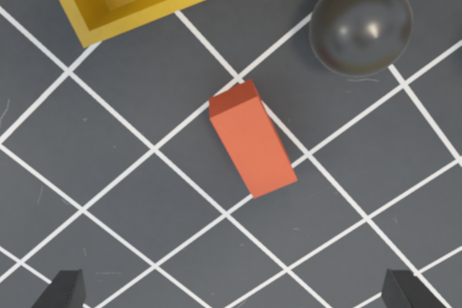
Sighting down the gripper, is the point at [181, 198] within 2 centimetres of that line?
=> No.
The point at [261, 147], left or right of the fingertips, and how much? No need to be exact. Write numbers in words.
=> Right by two centimetres.
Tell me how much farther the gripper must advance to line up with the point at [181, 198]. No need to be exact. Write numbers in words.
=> Eleven centimetres.
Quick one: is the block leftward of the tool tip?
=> No.
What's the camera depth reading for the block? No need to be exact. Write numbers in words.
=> Nineteen centimetres.
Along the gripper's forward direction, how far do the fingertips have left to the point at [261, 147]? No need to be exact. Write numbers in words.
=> Eight centimetres.
